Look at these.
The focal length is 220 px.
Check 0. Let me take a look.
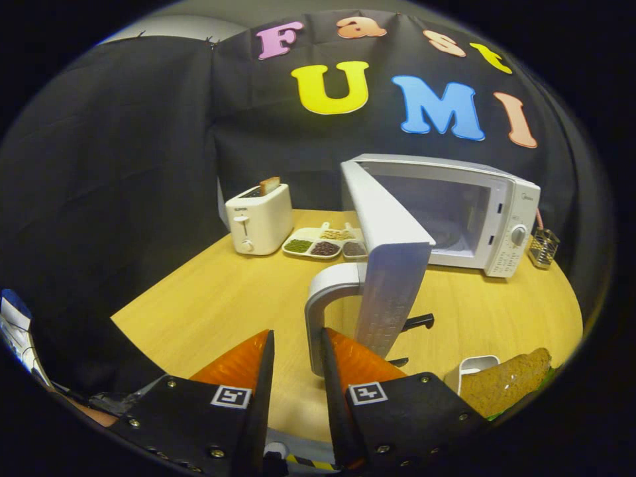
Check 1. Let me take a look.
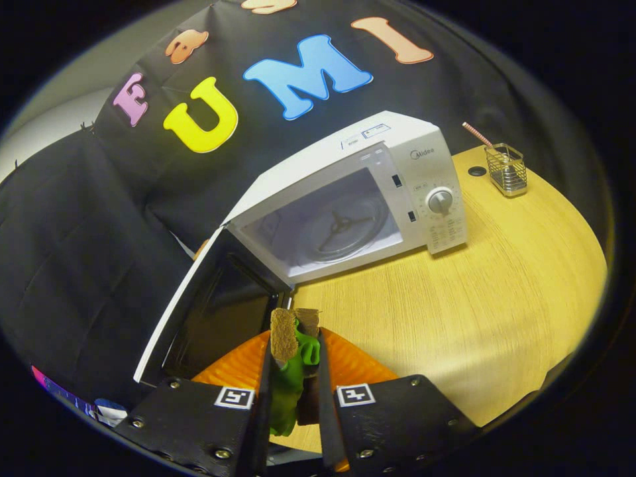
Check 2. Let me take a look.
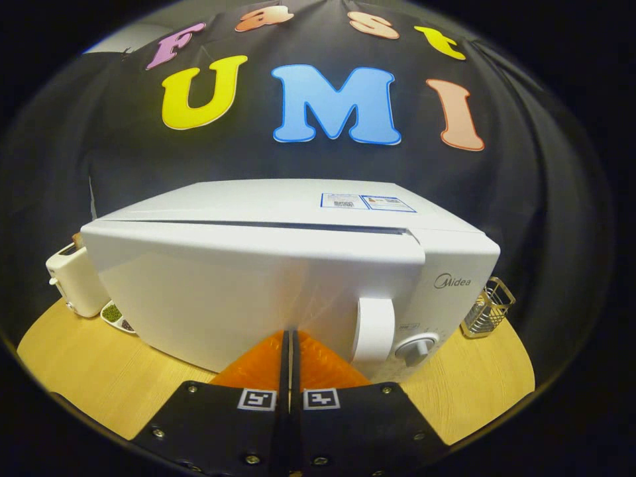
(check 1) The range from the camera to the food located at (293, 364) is 10 cm.
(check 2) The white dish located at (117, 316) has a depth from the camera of 27 cm.
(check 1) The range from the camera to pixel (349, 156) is 27 cm.
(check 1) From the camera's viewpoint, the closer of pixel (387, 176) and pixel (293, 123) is pixel (387, 176).
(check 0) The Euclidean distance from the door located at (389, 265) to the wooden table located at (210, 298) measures 42 cm.
